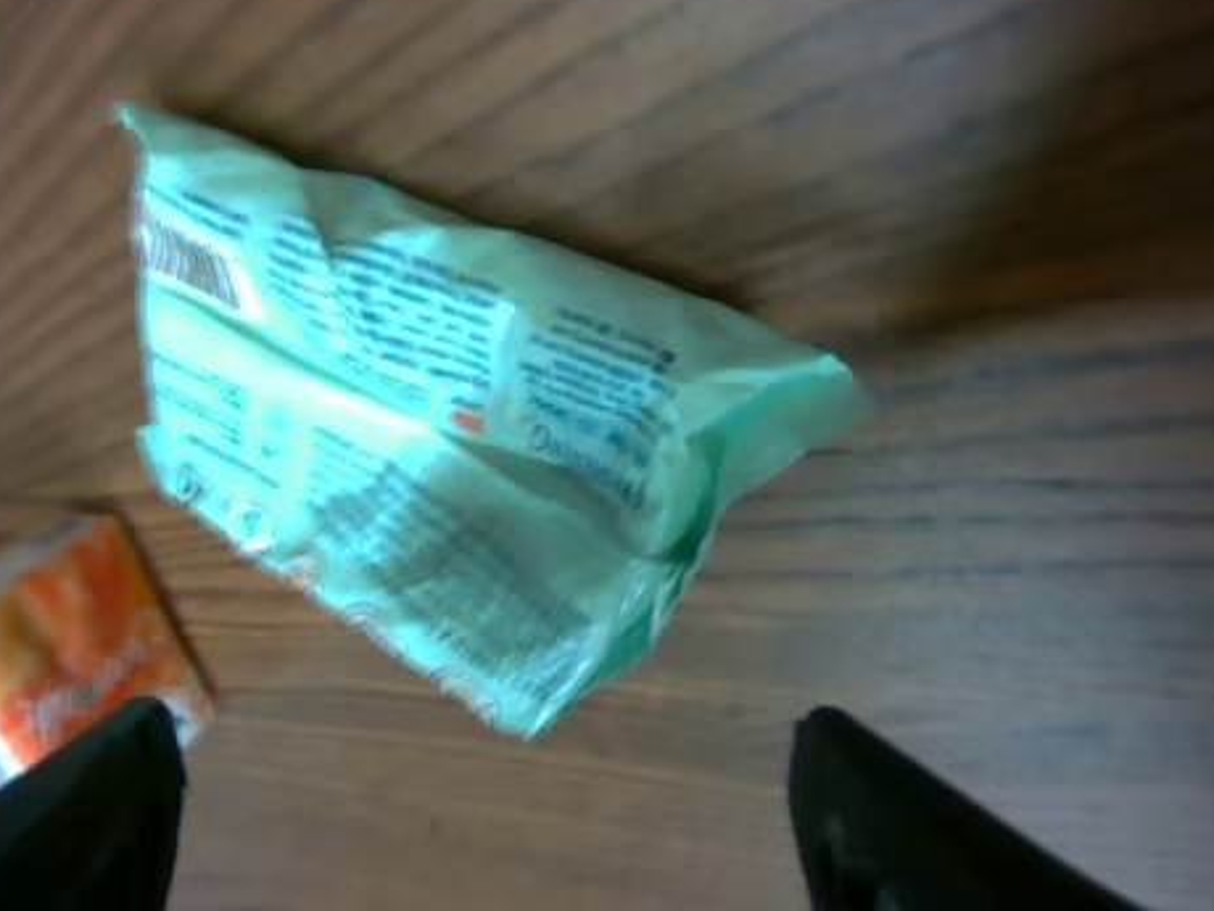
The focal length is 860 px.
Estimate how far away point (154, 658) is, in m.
0.236
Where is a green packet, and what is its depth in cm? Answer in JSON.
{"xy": [471, 421], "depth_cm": 12.6}
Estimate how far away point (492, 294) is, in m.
0.117
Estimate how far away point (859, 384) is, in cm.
12.0
